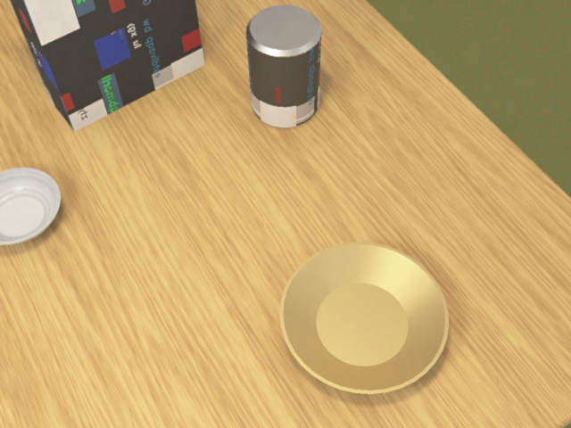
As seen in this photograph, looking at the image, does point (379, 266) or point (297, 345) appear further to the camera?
point (379, 266)

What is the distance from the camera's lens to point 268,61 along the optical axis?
68.7 centimetres

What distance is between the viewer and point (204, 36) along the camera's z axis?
33.49 inches

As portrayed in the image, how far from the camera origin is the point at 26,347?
625 millimetres

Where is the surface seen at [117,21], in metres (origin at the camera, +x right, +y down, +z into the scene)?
(-0.166, -0.189, 0.702)

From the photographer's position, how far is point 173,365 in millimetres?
614

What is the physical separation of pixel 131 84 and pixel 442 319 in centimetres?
41.2

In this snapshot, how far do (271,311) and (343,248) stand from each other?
0.087 metres

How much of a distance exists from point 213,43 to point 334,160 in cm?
22.5

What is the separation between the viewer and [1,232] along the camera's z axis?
689 millimetres

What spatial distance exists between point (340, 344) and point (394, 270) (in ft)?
0.282

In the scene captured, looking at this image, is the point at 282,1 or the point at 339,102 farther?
the point at 282,1

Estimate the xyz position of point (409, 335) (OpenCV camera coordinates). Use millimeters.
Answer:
(108, 106, 622)

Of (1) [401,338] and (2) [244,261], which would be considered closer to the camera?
(1) [401,338]

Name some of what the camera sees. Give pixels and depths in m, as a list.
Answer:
- can [284,65]: 0.687 m
- plate [364,317]: 0.633 m

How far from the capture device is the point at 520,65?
212.1 cm

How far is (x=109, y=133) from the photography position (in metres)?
0.765

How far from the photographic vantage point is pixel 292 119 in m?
0.752
